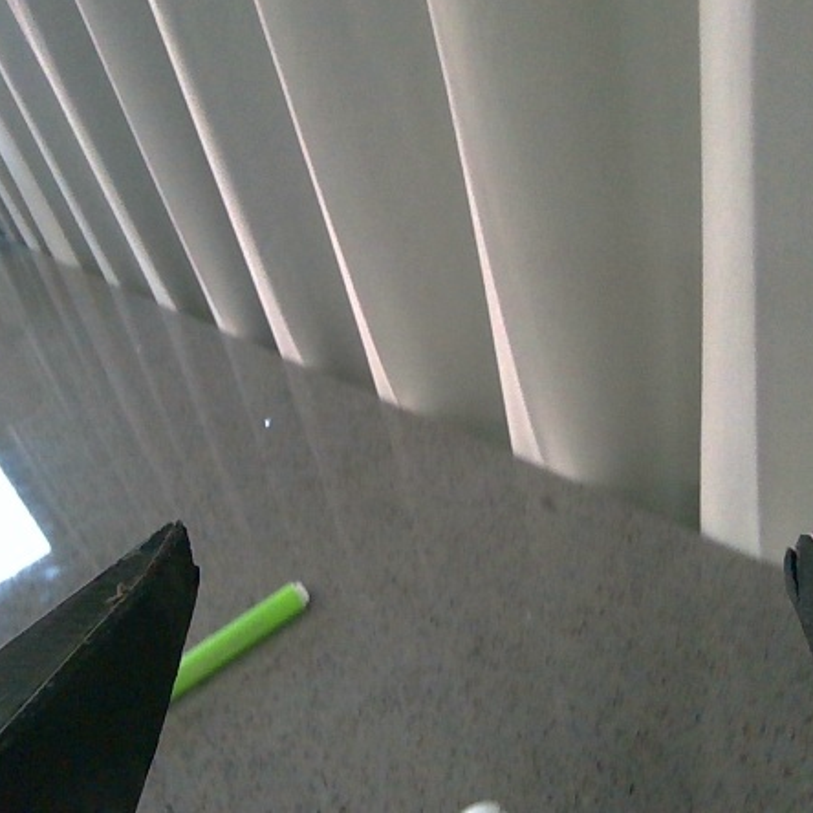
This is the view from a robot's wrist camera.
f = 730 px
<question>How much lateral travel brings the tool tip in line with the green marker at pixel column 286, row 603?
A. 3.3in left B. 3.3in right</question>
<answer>A. 3.3in left</answer>
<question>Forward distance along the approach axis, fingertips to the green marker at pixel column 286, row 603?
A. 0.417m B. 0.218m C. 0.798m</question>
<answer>B. 0.218m</answer>
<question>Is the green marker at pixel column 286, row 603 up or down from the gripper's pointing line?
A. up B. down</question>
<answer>B. down</answer>
